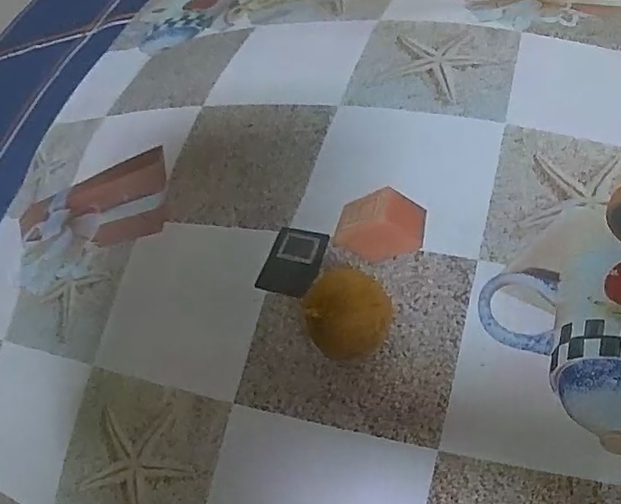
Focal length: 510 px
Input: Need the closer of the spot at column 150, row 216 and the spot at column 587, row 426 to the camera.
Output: spot at column 587, row 426
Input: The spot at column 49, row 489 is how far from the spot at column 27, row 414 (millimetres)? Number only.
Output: 35
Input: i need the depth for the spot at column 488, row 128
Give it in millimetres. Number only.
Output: 182
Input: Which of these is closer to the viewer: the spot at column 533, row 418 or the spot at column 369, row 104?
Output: spot at column 533, row 418
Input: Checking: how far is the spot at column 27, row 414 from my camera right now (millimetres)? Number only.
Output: 183
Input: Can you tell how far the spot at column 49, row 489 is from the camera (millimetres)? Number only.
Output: 163
